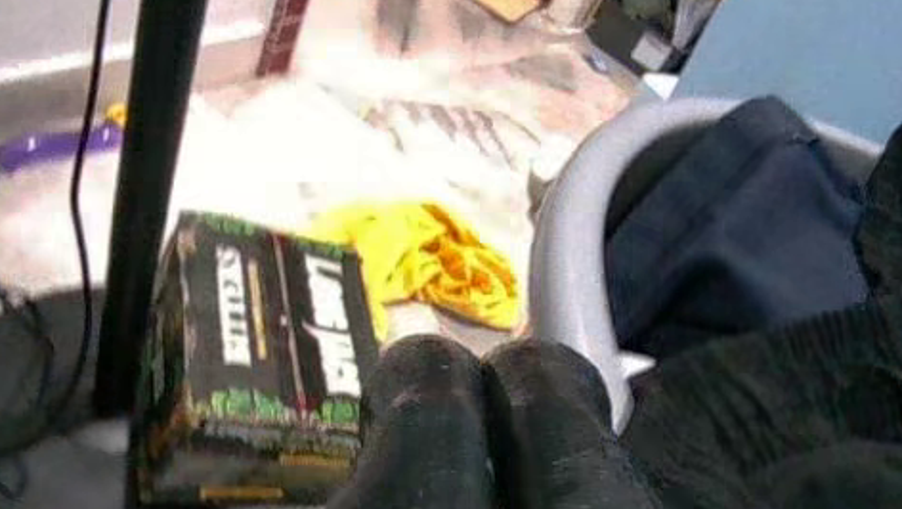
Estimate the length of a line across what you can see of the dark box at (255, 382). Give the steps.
Actual span ≈ 27.9 cm
Edges: (234, 503), (282, 235)
Apparent span = √((282 − 234)² + (503 − 235)²) = 272 px
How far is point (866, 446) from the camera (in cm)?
13.4
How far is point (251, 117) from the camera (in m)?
1.18
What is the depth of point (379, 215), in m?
1.11
